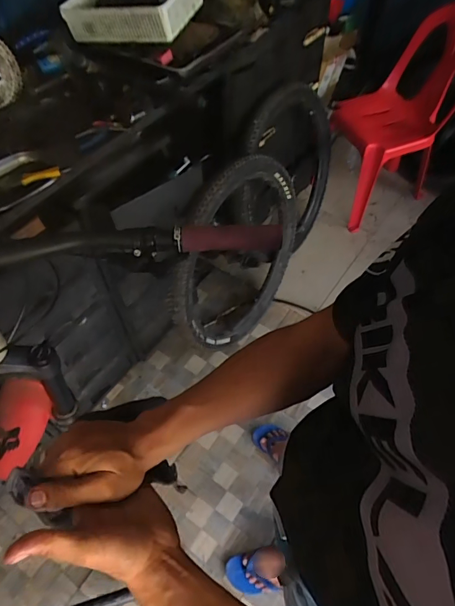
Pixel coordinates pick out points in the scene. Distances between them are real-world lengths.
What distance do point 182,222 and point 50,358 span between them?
2.204ft

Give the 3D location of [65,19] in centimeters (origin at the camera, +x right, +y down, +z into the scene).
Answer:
(-43.2, -75.6, 110.2)

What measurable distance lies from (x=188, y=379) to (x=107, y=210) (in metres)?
0.81

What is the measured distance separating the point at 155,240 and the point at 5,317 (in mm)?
709

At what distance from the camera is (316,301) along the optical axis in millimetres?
1709

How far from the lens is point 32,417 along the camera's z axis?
2.283ft

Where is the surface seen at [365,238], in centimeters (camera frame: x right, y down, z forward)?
(62.9, -29.3, 188.6)

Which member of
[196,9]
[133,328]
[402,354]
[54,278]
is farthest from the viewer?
[133,328]

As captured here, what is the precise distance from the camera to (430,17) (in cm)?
150.9

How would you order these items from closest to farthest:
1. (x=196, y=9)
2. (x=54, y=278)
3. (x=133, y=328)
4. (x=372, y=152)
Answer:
(x=54, y=278) < (x=196, y=9) < (x=133, y=328) < (x=372, y=152)

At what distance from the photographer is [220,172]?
1.17 metres

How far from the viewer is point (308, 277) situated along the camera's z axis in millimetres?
1736

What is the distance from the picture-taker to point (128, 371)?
1.59 metres

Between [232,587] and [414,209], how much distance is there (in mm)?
1707

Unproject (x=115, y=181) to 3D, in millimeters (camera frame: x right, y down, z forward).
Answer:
(-327, -356, 1216)

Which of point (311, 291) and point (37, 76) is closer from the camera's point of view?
point (37, 76)

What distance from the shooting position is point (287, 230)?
162.2 centimetres

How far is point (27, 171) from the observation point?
36.21 inches

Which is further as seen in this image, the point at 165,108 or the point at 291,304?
the point at 291,304

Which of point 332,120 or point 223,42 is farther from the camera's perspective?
point 332,120

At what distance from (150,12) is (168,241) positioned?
2.535 ft

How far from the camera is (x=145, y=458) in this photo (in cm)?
42.6

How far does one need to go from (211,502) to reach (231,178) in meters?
1.00
